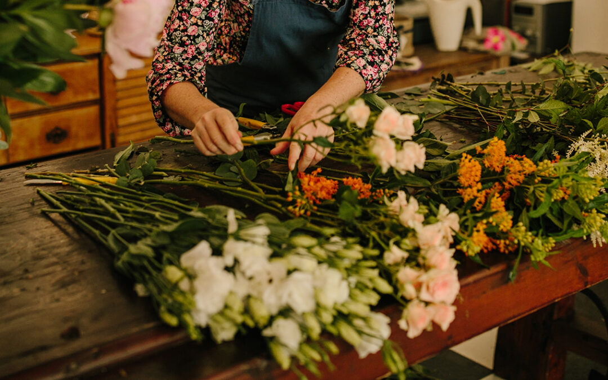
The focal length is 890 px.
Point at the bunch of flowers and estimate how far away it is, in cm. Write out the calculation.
Position in the image: (240, 273)
Edge pixels: (39, 191), (401, 355)
Size in the image = √((401 − 39)² + (355 − 191)²) = 397 px
True size ≈ 58.0 cm
Depth = focal length × true size ÷ size in the image = 890 × 58.0 ÷ 397 = 130.0 cm
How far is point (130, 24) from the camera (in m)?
1.220
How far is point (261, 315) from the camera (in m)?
1.261
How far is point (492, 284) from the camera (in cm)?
146.5
